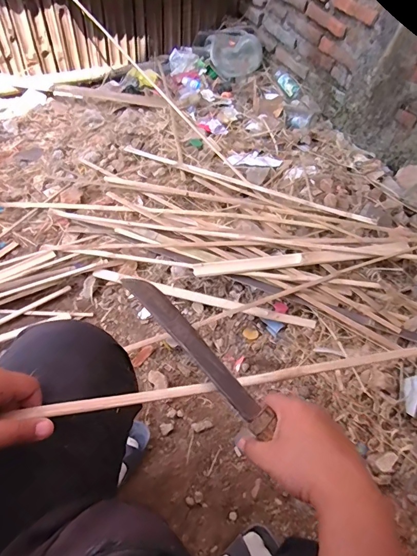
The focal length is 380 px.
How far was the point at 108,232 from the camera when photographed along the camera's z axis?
3.451 feet

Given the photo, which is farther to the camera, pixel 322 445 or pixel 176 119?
pixel 176 119

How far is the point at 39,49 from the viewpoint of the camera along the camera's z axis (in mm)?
1362

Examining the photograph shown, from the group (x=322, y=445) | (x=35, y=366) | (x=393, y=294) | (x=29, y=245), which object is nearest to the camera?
(x=322, y=445)

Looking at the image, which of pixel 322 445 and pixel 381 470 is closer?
pixel 322 445

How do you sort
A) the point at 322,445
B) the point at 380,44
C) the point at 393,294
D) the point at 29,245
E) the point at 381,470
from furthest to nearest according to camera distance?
the point at 380,44 → the point at 29,245 → the point at 393,294 → the point at 381,470 → the point at 322,445

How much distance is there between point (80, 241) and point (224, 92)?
0.890 meters

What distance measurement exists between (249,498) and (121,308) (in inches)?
19.89

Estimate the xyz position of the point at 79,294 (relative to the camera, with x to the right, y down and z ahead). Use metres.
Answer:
(-0.327, 0.041, 0.964)

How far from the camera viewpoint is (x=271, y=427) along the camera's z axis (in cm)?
38.8

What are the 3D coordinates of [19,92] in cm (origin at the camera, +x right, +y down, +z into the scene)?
(-67.6, -66.5, 136.4)

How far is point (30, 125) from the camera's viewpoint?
4.298 feet

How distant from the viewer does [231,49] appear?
158.4cm

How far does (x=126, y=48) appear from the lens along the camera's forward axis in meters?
1.529

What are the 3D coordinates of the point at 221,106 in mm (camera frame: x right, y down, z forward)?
(50, -649, 1444)

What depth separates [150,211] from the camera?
1.089m

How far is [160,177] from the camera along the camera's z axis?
1194 mm

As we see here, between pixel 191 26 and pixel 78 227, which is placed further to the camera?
pixel 191 26

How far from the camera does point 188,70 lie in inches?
62.20

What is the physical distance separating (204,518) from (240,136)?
1166 mm

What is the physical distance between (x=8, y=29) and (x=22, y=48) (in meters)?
0.065

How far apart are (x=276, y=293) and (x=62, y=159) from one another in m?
0.830

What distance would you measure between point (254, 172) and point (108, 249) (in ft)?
1.732
